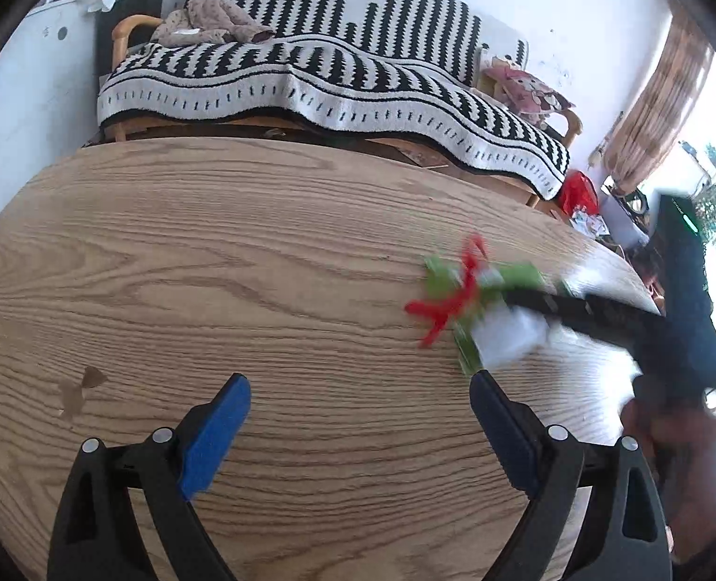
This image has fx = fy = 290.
The distance between the lens and the spot at (300, 90) is 595 millimetres.
The spot at (520, 93) sits 806 millimetres from the camera.
Between the spot at (169, 166) and the spot at (222, 278), the greater distance from the camera belongs to the spot at (169, 166).
Relative to the camera, the spot at (231, 526) sits at a depth of 90 millimetres.
The range from the camera to the spot at (523, 475) is 60 millimetres.
Going straight from the spot at (520, 93) to the spot at (335, 522) covers 1303 millimetres.
The estimated depth of the spot at (335, 522) from the camera is 104 millimetres.
